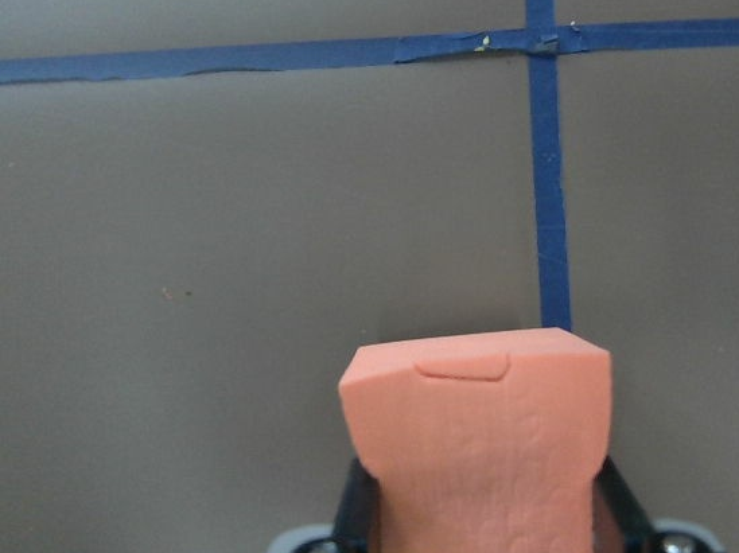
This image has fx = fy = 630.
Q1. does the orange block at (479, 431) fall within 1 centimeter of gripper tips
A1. No

